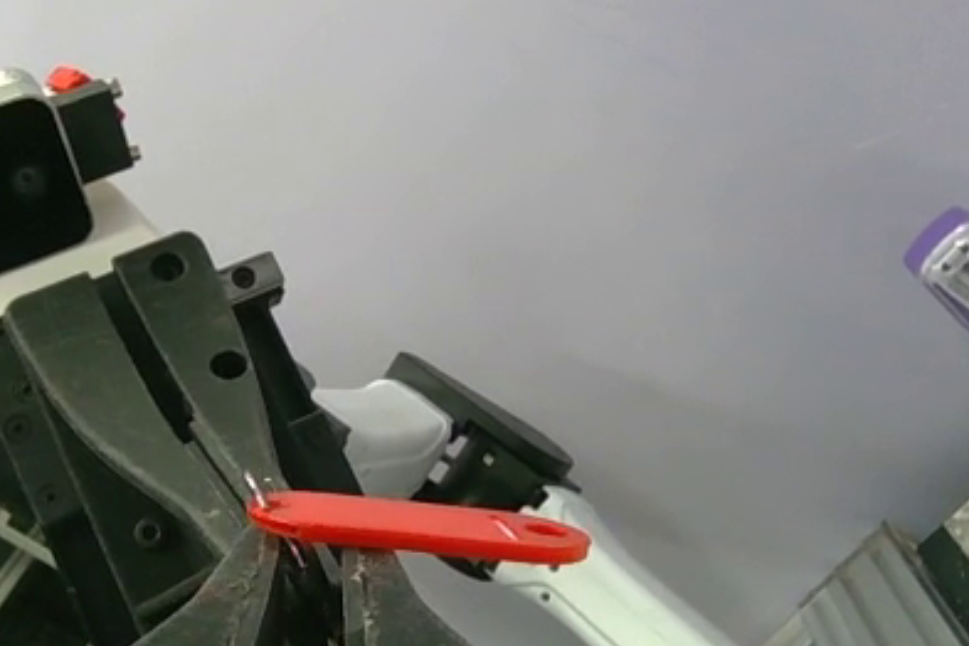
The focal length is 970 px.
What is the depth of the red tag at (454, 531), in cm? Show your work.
Actual size ≈ 5.1 cm
Opposite edges: (249, 510), (588, 546)
Size in the image = √((588 - 249)² + (546 - 510)²) = 341 px
Distance from the camera = focal length · actual size / size in the image = 970 · 5.1 / 341 = 14.5 cm
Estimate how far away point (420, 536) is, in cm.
13.3
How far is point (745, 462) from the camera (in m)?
0.718
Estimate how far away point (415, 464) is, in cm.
53.6
